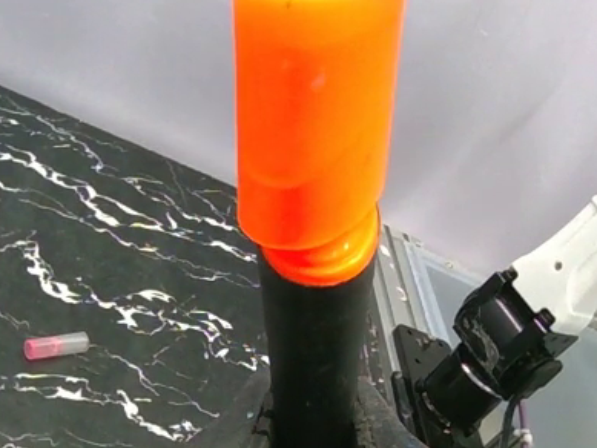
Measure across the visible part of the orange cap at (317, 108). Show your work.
True size ~ 1.7 cm
Endpoints: (237, 108), (392, 108)
Apparent size = 392 - 237 = 155 px
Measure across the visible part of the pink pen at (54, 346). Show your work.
True size ~ 4.0 cm
Endpoints: (23, 350), (87, 342)
Apparent size = sqrt((87 - 23)**2 + (350 - 342)**2) = 64 px
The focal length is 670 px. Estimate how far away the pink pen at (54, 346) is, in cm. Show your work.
Distance = focal length * true size / apparent size = 670 * 4.0 / 64 = 41.9 cm
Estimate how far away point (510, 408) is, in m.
0.56
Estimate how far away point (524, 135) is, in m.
0.76
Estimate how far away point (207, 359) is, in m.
0.50
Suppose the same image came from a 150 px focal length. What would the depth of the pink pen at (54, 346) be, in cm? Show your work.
Distance = focal length * true size / apparent size = 150 * 4.0 / 64 = 9.4 cm
